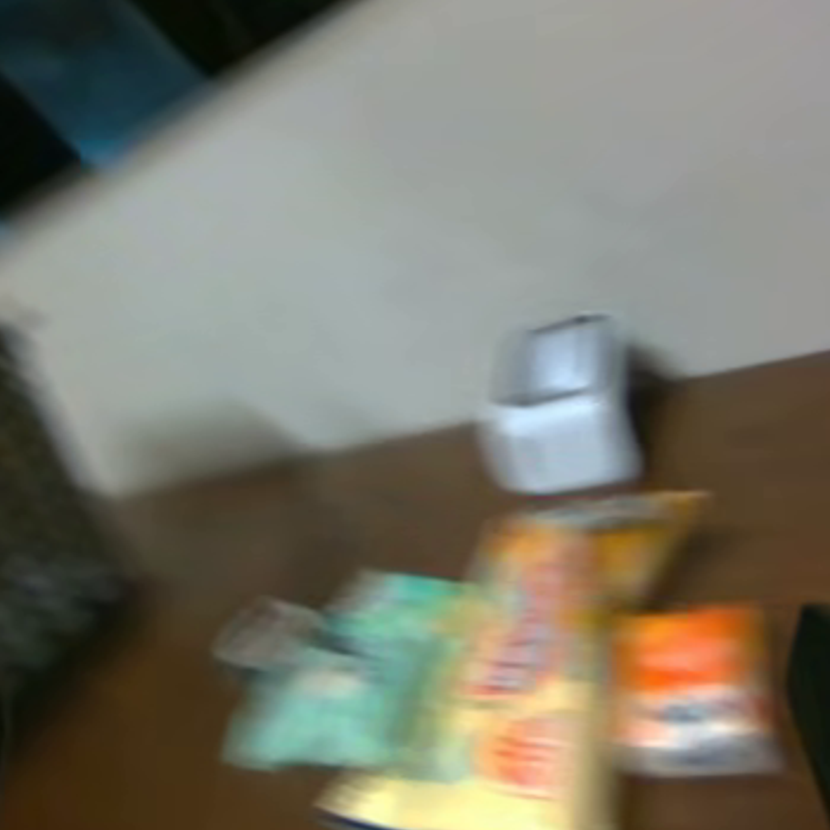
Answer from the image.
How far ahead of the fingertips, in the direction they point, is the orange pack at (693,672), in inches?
6.6in
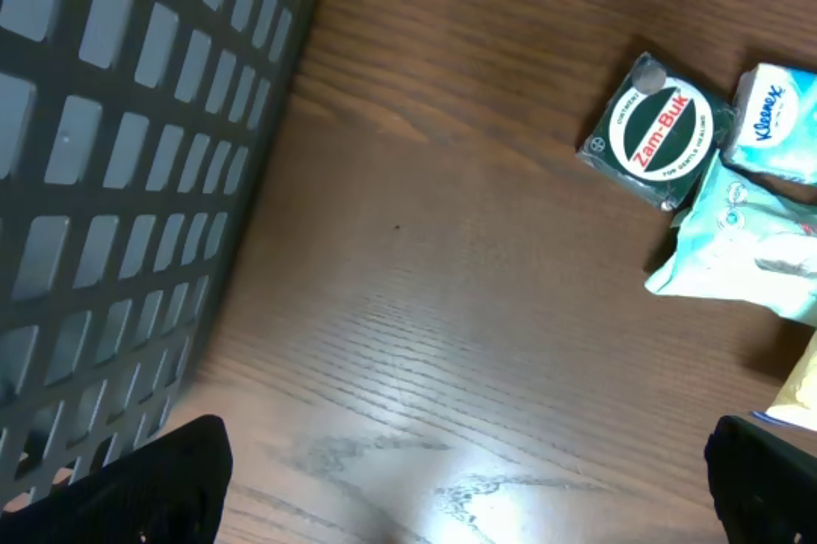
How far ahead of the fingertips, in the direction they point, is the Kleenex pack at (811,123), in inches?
7.7in
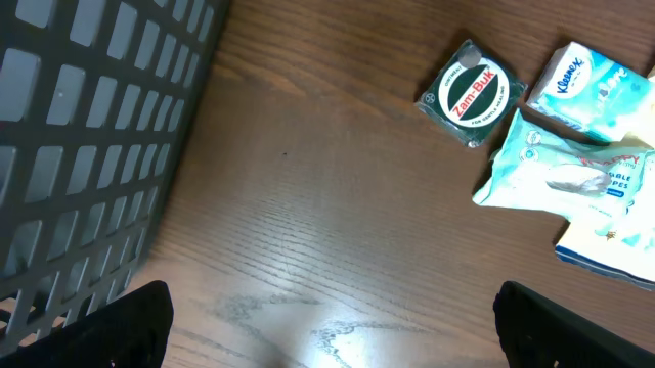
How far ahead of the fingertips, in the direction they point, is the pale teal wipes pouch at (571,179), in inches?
6.4in
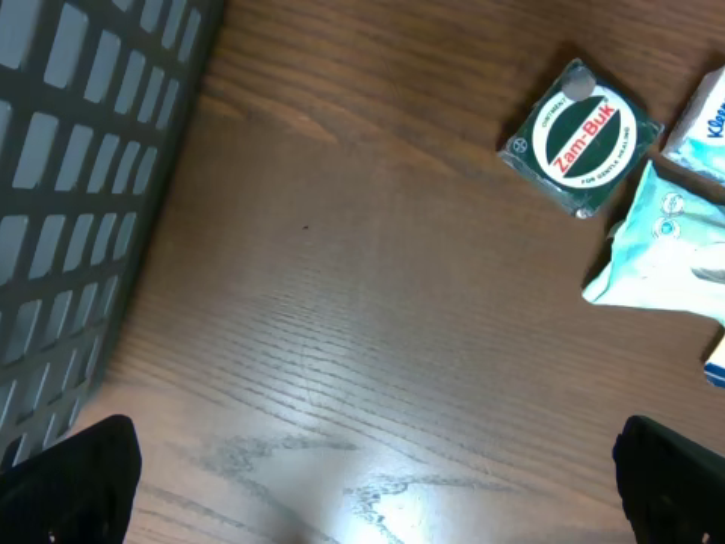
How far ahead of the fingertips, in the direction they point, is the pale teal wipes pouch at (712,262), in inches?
6.5in
